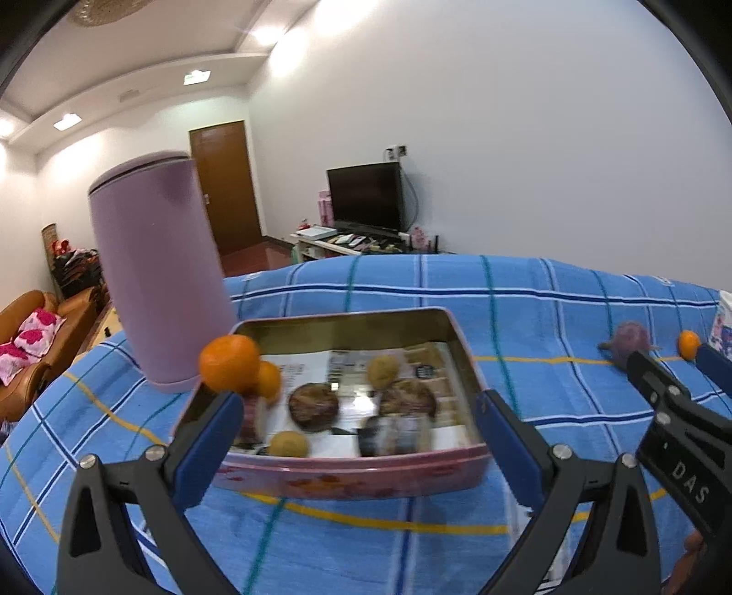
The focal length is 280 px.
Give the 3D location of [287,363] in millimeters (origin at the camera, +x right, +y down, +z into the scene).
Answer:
(-70, 49, 268)

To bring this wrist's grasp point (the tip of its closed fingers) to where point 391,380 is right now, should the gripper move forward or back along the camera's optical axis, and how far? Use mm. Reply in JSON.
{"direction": "forward", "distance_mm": 90}

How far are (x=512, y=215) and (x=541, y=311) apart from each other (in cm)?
118.1

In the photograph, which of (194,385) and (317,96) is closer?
(194,385)

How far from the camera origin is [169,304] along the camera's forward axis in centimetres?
21.4

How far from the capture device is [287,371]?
0.258 metres

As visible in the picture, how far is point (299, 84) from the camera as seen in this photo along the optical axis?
208.8 cm

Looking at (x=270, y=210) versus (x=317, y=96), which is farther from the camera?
(x=270, y=210)

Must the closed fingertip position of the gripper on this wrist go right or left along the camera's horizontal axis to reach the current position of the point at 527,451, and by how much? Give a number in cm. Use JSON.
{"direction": "right", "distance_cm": 4.9}

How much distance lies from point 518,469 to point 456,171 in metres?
1.581

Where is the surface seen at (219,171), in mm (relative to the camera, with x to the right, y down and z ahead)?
(-2081, -2114, 3427)

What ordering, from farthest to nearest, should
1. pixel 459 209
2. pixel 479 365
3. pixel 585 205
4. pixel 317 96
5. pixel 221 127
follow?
pixel 221 127 → pixel 317 96 → pixel 459 209 → pixel 585 205 → pixel 479 365

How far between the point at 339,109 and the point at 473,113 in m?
1.231

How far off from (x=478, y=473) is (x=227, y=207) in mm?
4453

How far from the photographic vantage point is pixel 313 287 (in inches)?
12.89

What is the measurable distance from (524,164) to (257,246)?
153.09 inches

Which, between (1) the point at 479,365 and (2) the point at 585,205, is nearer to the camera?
(1) the point at 479,365

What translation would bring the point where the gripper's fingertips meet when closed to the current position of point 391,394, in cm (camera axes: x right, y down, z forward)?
(2.3, 2.2, 5.9)

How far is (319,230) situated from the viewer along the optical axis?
2.262 meters

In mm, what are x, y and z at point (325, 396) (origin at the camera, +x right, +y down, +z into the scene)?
(-24, 60, 197)

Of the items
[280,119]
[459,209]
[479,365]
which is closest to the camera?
[479,365]

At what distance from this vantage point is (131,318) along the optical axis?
204 millimetres

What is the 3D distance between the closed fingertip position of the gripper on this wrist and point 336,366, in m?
0.129

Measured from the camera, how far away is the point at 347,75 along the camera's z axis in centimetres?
159.4

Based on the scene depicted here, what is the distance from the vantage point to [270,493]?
14.5 centimetres

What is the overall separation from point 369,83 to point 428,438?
7.070 ft

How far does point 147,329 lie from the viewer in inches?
8.28
